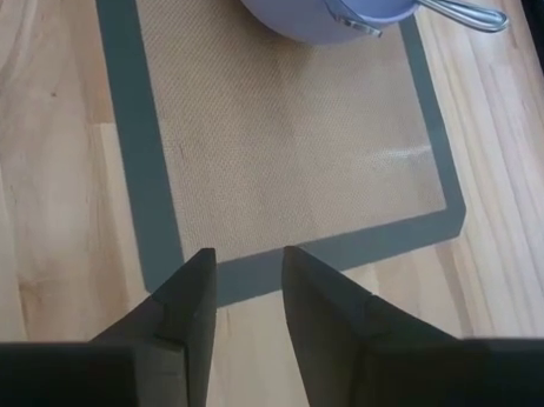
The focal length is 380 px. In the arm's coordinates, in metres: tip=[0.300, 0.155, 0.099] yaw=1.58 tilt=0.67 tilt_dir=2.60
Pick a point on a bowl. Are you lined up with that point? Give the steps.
Bowl: at (296, 20)
Where the gripper would land if lowered vertically: (155, 268)
Gap right in the picture ≈ 0.067 m
Gap up in the picture ≈ 0.144 m
Picture right, in the arm's axes = (cos(yaw), sin(yaw)) = (cos(1.58), sin(1.58)) = (-0.009, 1.000)
Picture up, in the arm's axes = (-sin(yaw), cos(yaw)) = (-1.000, -0.009)
Move = gap right × picture right + gap up × picture up = 0.067 × (-0.009, 1.000) + 0.144 × (-1.000, -0.009) = (-0.145, 0.066) m
Goal = tip + move = (0.300, 0.155) + (-0.145, 0.066) = (0.155, 0.221) m
Length of the move = √((-0.145)² + 0.066²) = 0.159 m
Lined up (within 0.02 m)? 0.159 ≥ 0.02, so no
